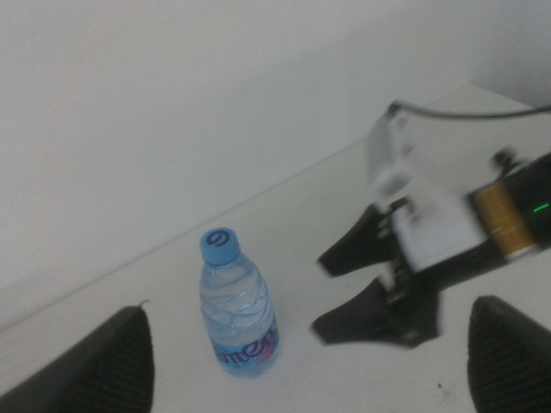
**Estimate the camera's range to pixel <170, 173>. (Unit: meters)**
It's roughly 0.64 meters from the lens.

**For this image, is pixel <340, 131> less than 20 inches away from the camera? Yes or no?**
no

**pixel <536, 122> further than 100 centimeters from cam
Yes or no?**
no

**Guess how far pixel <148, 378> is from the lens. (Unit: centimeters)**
Close to 12 centimeters.

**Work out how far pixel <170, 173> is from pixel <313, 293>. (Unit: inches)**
I get 9 inches.

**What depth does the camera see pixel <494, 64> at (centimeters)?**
Estimated at 90 centimeters.

